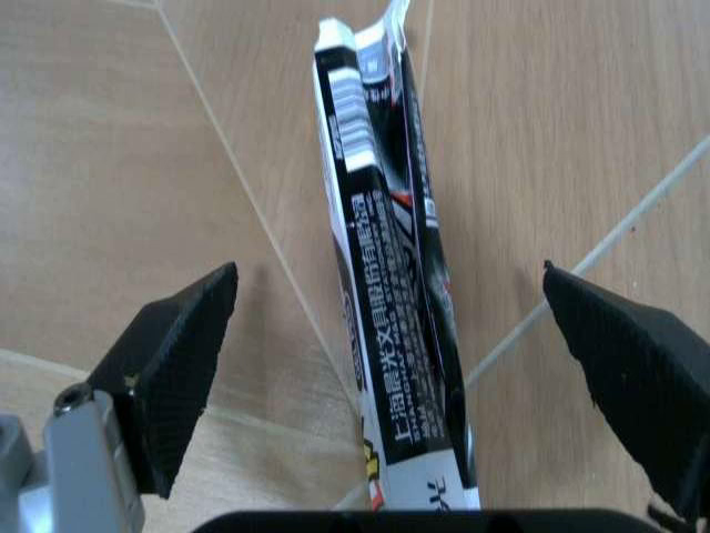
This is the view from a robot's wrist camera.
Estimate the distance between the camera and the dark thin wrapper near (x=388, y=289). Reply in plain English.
It's 117 millimetres away.

